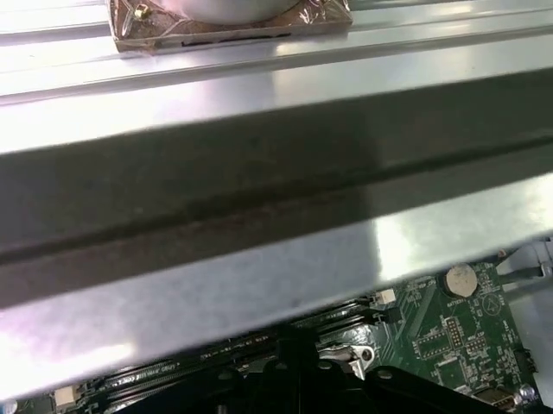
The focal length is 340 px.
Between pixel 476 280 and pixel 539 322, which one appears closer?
pixel 476 280

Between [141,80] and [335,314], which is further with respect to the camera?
[141,80]

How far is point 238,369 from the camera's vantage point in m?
0.17

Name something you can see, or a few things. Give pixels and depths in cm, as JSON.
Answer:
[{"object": "coin battery", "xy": [460, 278], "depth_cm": 19.4}]

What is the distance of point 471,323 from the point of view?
0.20 meters

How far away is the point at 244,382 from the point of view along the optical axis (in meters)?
0.11

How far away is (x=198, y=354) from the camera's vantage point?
16.5cm

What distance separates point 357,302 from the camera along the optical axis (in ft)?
0.58

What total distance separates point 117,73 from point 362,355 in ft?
0.72

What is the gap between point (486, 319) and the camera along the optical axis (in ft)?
0.65

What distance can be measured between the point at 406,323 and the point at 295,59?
182 mm

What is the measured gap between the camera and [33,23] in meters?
0.21

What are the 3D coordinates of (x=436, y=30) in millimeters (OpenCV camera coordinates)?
(121, -136, 255)

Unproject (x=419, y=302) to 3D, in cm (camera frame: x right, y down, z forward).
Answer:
(8.1, 5.2, 19.3)

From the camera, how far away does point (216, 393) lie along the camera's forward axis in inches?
3.86

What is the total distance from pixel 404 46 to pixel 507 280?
0.18 meters

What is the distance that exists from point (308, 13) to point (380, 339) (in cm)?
21.3

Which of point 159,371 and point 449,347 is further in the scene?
point 449,347
